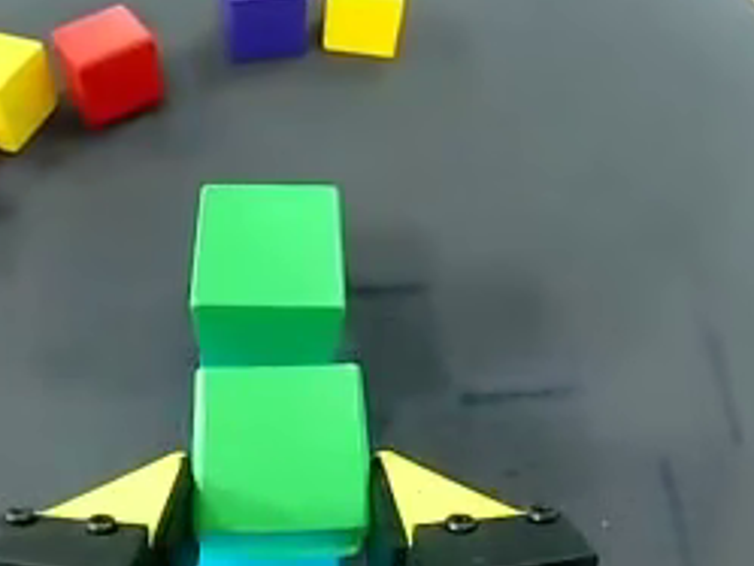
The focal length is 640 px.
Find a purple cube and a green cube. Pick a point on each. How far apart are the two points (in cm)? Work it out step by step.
Purple cube: pixel (267, 1), depth ~ 23.6 cm
Green cube: pixel (267, 267), depth ~ 12.3 cm
Offset across the image ~ 9.6 cm
Depth offset = 23.6 - 12.3 = 11.3 cm
Distance = sqrt(offset across the image**2 + depth offset**2) = sqrt(9.6**2 + 11.3**2) = 14.8 cm
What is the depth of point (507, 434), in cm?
16.5
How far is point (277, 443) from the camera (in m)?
0.10
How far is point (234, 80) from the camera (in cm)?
24.8
